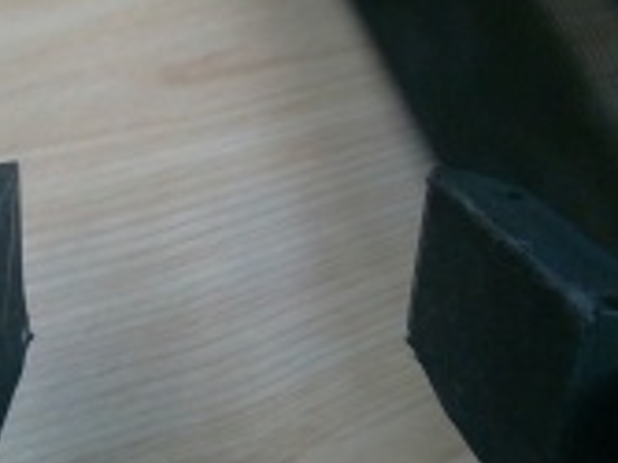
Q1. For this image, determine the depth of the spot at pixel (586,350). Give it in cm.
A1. 7.8 cm

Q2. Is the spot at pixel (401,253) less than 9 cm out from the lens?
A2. No

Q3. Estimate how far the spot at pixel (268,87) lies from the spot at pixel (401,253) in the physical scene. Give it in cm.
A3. 5.2 cm

